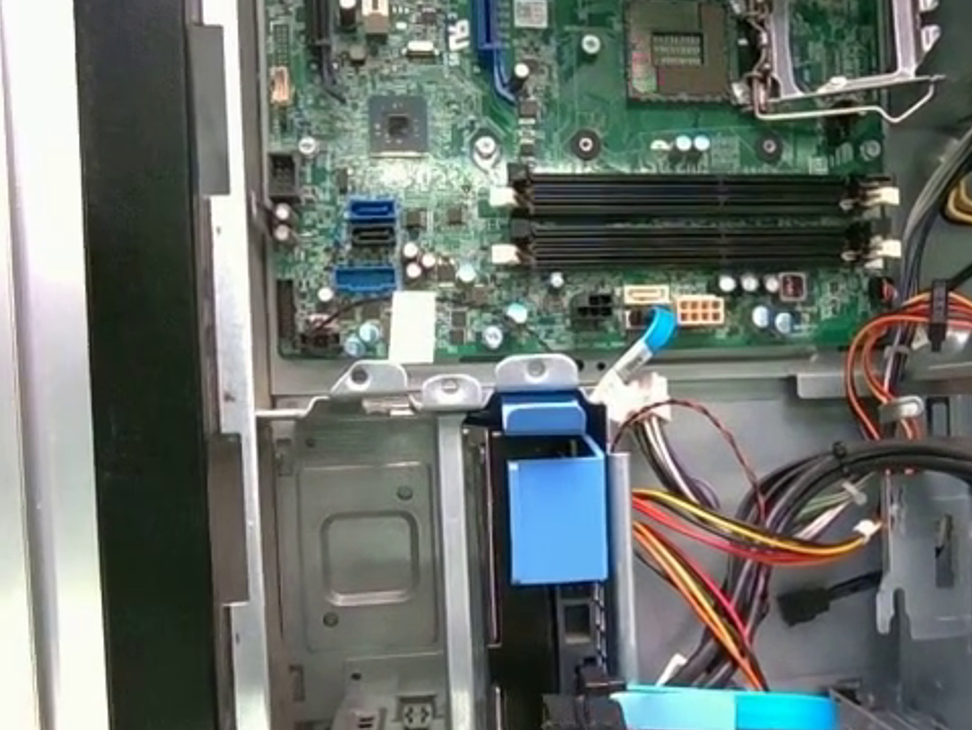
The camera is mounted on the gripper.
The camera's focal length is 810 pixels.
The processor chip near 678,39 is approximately 4 centimetres in width.
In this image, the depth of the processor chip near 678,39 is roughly 31 centimetres.
